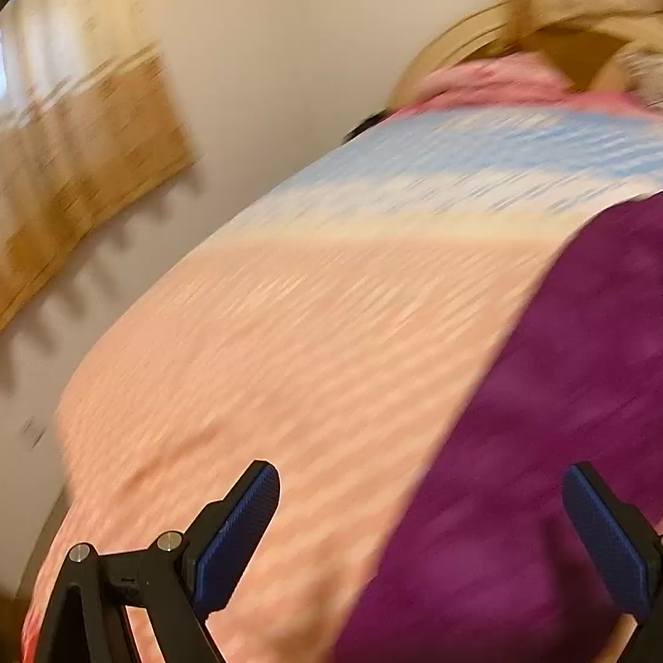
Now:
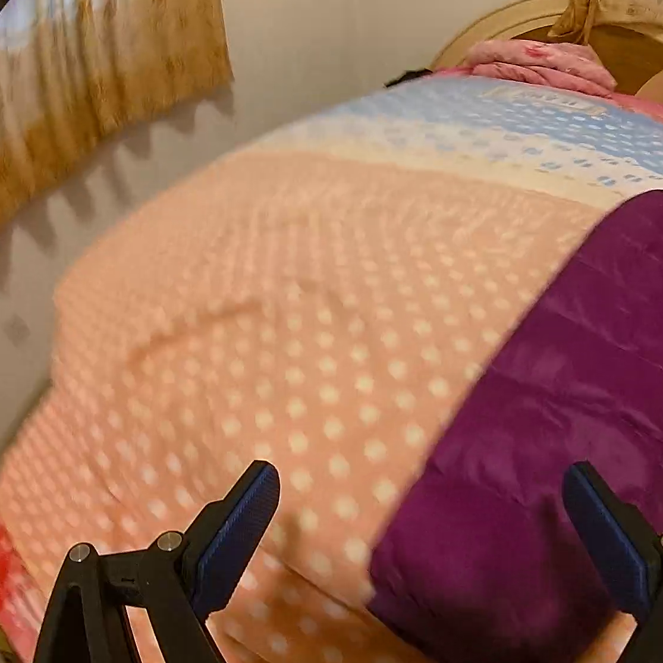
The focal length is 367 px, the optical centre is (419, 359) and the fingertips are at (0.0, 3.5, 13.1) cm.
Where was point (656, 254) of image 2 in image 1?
[614, 287]
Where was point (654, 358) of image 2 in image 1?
[614, 422]
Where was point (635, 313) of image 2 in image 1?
[591, 371]
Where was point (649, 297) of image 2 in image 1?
[607, 345]
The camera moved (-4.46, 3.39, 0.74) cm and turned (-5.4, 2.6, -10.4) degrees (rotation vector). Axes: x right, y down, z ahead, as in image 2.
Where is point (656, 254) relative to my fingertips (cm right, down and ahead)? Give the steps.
In image 1: (614, 287)
Lens distortion: too large to triangulate
Estimated depth ≈ 23.9 cm
Right of the camera ≈ 19.0 cm
Down from the camera ≈ -8.4 cm
Offset = (right, down, depth) - fingertips = (19.0, -8.4, 23.9) - (0.0, 3.5, 13.1) = (19.0, -11.9, 10.8) cm
If I closed now, would that point be between the fingertips? no
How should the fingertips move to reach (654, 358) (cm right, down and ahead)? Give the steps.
In image 1: (614, 422)
Lens distortion: too large to triangulate
Estimated depth ≈ 17.0 cm
Right of the camera ≈ 12.8 cm
Down from the camera ≈ -0.1 cm
Offset = (right, down, depth) - fingertips = (12.8, -0.1, 17.0) - (0.0, 3.5, 13.1) = (12.8, -3.6, 3.9) cm
If I closed now, would that point be between the fingertips? no
